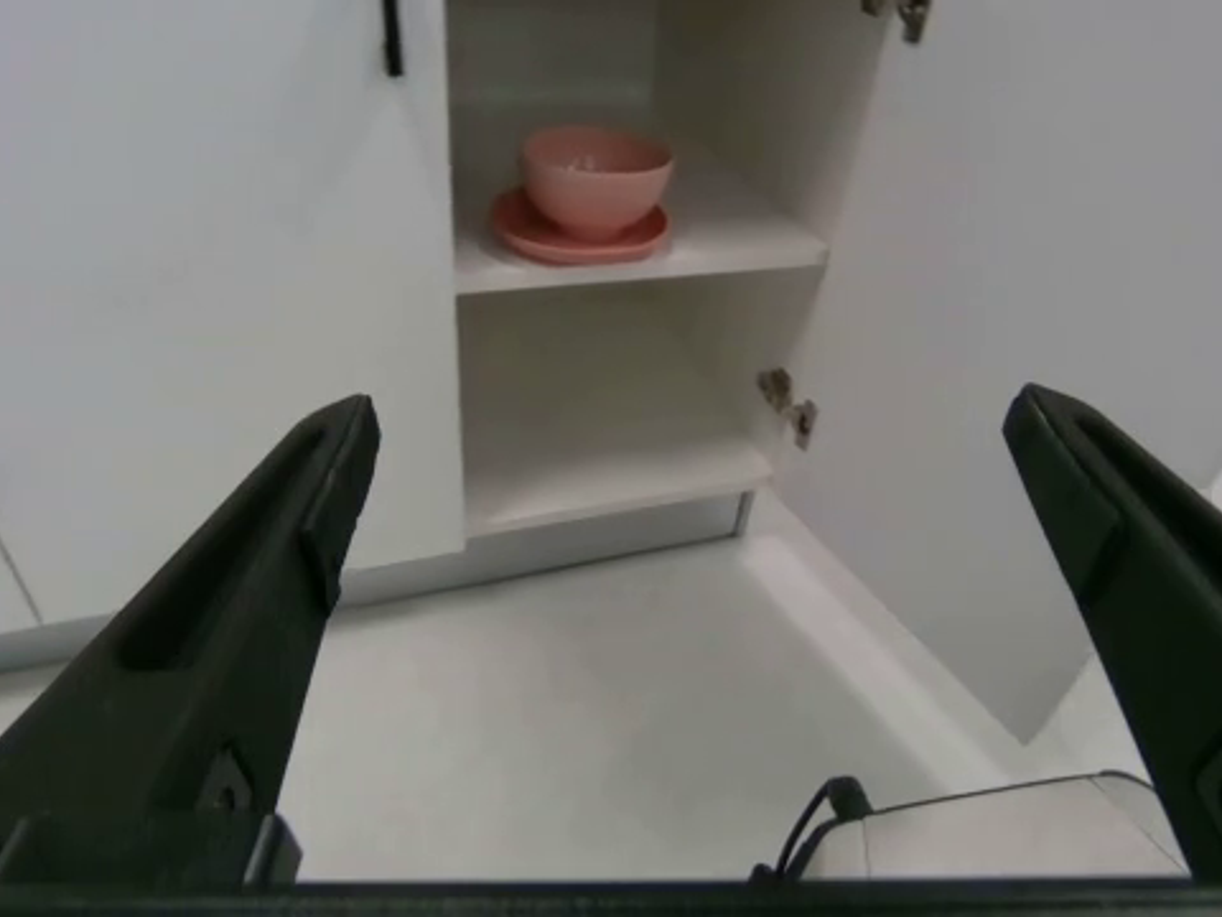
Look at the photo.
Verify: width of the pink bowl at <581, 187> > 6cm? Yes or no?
yes
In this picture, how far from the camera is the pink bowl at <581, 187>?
The estimated depth of the pink bowl at <581, 187> from the camera is 735mm.
